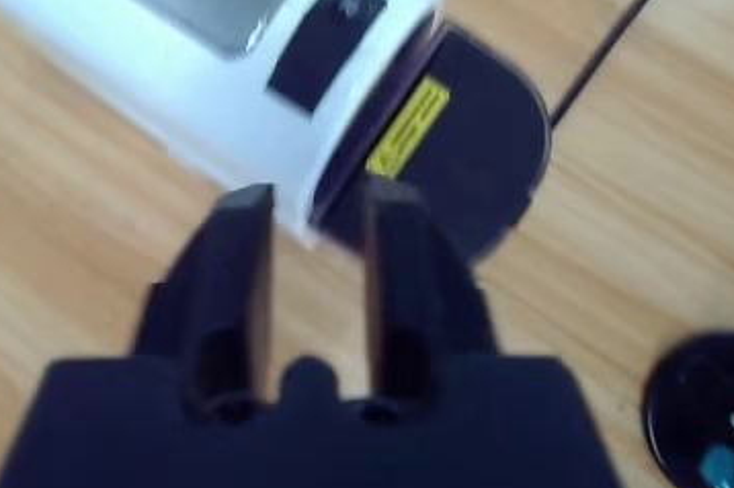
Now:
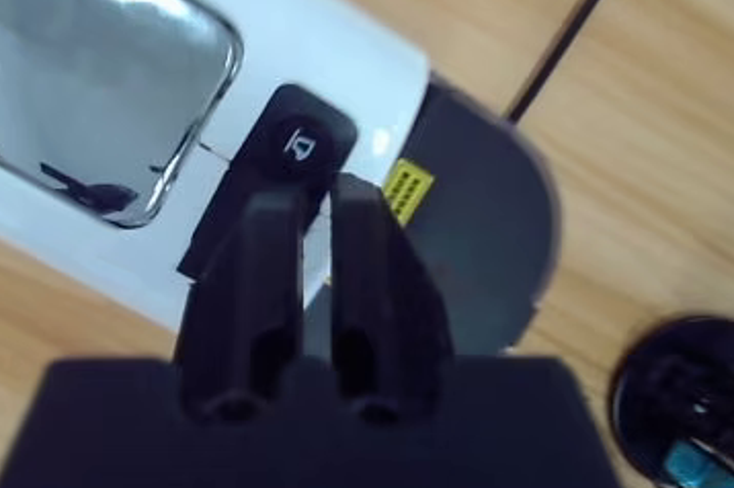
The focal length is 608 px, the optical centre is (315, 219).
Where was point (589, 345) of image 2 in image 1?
[620, 352]
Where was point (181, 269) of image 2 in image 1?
[267, 88]
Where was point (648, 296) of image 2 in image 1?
[677, 309]
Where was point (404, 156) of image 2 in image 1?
[427, 74]
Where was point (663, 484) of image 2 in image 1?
out of view
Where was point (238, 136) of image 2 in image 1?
[311, 0]
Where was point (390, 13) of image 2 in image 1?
hidden
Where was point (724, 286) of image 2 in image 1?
out of view
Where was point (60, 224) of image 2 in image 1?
[192, 60]
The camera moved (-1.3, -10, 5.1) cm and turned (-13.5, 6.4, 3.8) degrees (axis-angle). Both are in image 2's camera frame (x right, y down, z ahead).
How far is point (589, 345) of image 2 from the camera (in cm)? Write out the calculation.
Same point in image 1: (620, 352)
Lens distortion: small
Corrected for the turn = (620, 352) rotated by (13.5, -6.4, -3.8) degrees = (537, 187)
Parallax in y = 187 − 345 = -158 px
Pixels from centre = 187 − 219 = -32 px
Depth = (focal length × move down − pixels from centre × move ahead) / parallax = (608 × (-10) − (-32) × 5.1) / (-158) = (-6080 − (-163.2)) / (-158) = -5916.8 / (-158) = 37.4 cm
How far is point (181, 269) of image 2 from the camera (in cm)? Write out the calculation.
Same point in image 1: (267, 88)
Lens distortion: small
Corrected for the turn = (267, 88) rotated by (13.5, -6.4, -3.8) degrees = (176, -70)
Parallax in y = -70 − 269 = -339 px
Pixels from centre = -70 − 219 = -289 px
Depth = (focal length × move down − pixels from centre × move ahead) / parallax = (608 × (-10) − (-289) × 5.1) / (-339) = (-6080 − (-1473.9)) / (-339) = -4606.1 / (-339) = 13.6 cm
